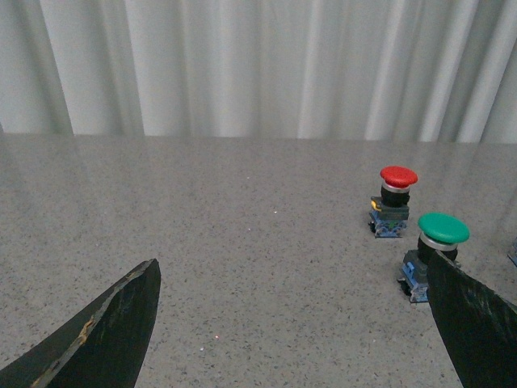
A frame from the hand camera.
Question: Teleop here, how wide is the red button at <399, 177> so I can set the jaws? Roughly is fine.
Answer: The red button at <399, 177>: about 36 millimetres.

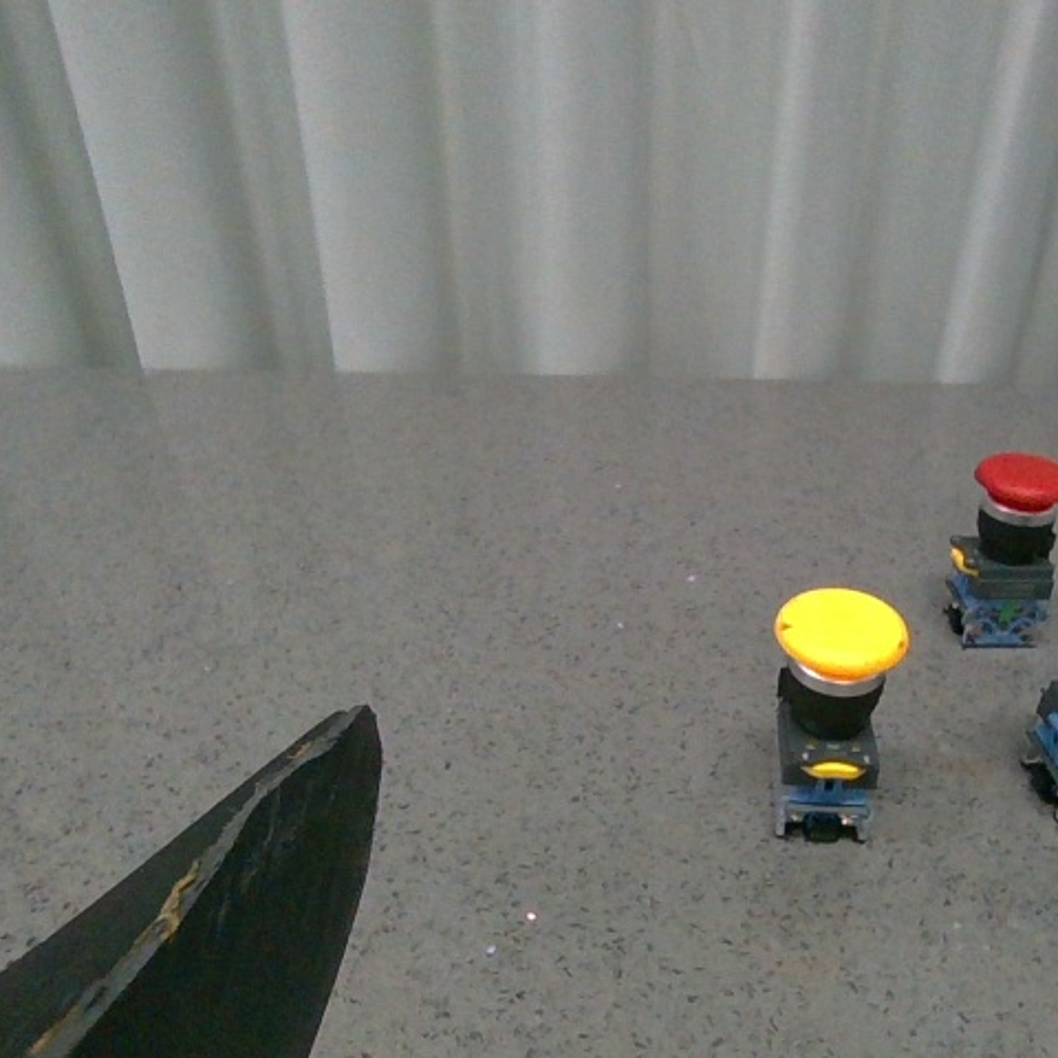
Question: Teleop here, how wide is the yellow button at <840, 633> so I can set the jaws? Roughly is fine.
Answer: The yellow button at <840, 633>: about 38 millimetres.

